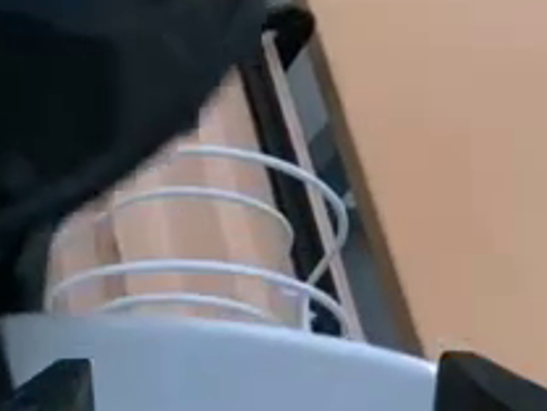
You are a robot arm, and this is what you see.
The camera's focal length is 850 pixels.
Of the surface at (422,103) and the surface at (265,132), the one with the larger depth is the surface at (422,103).
The camera's distance to the surface at (359,74) comes out to 81 cm.
From the lens, the surface at (409,155) is about 79 cm away.
The surface at (370,85) sits 81 cm from the camera.
Along the camera's viewing axis, the surface at (249,195) is 69 cm out.
Seen from the camera, the surface at (480,208) lies at a depth of 80 cm.
